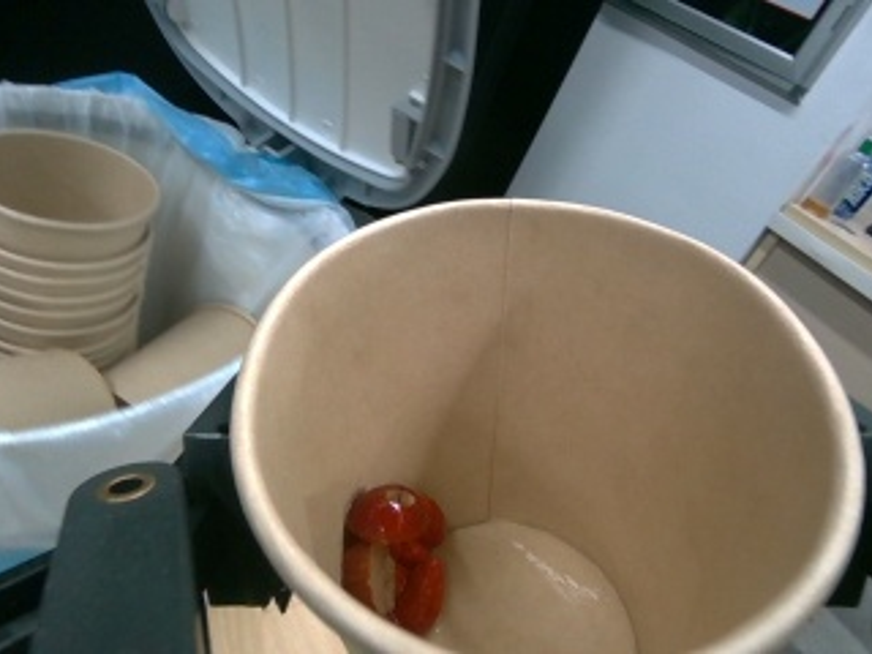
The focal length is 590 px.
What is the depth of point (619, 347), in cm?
11.0
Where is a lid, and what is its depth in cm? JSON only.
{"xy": [336, 77], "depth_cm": 24.9}
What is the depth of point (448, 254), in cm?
10.3
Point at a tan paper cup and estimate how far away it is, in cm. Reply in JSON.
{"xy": [521, 358], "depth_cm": 12.6}
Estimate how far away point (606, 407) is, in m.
0.120
